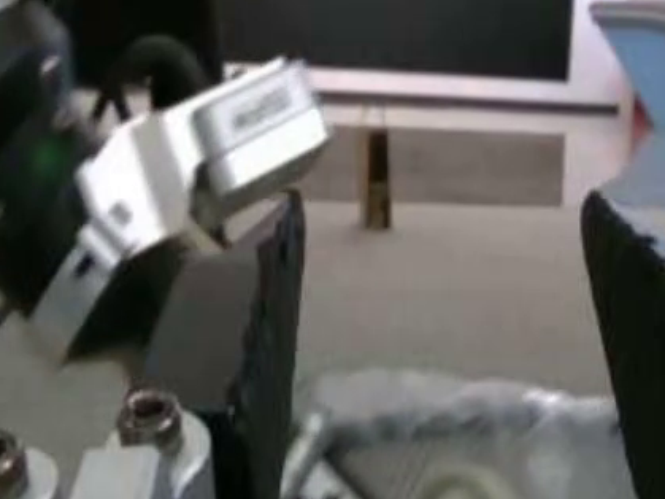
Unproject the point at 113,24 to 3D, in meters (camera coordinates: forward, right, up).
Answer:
(1.807, -0.495, 0.384)

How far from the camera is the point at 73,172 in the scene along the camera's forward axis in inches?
8.72

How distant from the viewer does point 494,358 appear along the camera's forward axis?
63.11 inches

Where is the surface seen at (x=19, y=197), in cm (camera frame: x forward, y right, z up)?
(21.7, -8.4, 1.0)

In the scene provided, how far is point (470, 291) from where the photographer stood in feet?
6.567

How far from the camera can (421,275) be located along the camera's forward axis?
2096mm

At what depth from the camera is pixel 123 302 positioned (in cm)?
21.7

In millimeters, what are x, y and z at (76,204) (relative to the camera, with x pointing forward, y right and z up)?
(220, -70, 9)

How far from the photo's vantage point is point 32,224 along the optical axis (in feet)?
0.712

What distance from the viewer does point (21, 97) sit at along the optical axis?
0.219m

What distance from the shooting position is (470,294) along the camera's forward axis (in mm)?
1973

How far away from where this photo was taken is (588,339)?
173.3 centimetres
